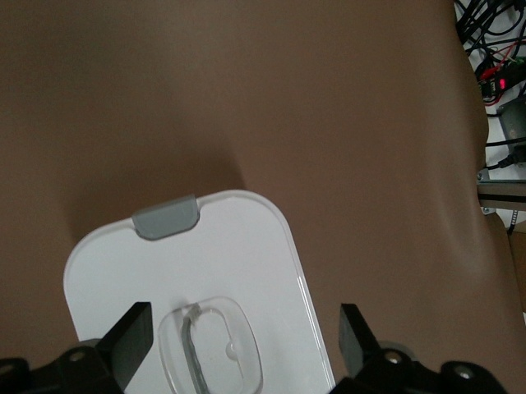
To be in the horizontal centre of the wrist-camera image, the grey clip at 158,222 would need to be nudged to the right.
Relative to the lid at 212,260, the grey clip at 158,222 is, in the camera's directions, 0.051 m to the left, 0.041 m up and 0.015 m back.
